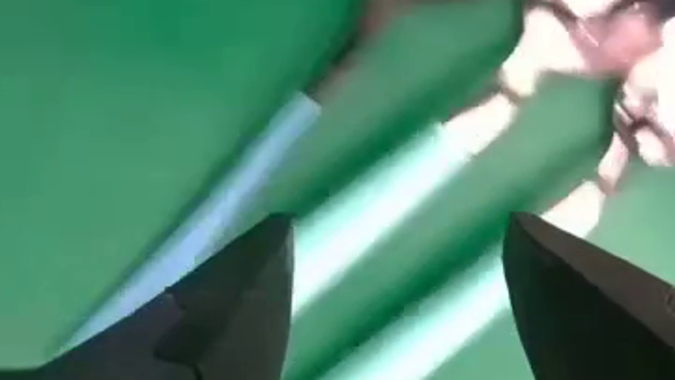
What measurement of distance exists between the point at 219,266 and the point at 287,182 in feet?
0.227

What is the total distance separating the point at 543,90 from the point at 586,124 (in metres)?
0.016

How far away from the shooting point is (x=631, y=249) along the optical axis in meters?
0.172

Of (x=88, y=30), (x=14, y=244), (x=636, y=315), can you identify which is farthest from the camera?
(x=14, y=244)

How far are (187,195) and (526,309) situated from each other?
0.286 feet

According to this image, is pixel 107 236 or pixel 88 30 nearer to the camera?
pixel 88 30

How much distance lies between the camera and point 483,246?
0.548 ft

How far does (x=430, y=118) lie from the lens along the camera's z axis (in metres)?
0.146

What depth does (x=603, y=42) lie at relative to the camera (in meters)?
0.131

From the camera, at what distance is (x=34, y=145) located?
141 mm

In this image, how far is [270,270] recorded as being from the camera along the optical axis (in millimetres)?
85

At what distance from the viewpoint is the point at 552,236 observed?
0.311ft

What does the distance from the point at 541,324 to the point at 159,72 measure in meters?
0.095

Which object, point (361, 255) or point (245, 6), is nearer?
point (245, 6)

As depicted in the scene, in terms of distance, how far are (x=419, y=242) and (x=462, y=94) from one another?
43 millimetres

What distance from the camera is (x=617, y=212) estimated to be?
0.165 metres

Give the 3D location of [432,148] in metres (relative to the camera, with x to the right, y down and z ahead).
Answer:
(0.023, -0.010, 0.144)

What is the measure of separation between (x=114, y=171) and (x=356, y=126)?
58 mm

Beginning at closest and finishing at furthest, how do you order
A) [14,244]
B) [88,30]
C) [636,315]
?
[636,315] → [88,30] → [14,244]

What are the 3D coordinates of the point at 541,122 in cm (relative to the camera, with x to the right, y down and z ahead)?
(5.1, -1.7, 14.9)

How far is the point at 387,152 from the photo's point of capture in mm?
150

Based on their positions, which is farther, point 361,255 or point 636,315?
point 361,255

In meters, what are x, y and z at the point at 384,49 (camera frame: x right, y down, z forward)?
(0.011, -0.032, 0.137)
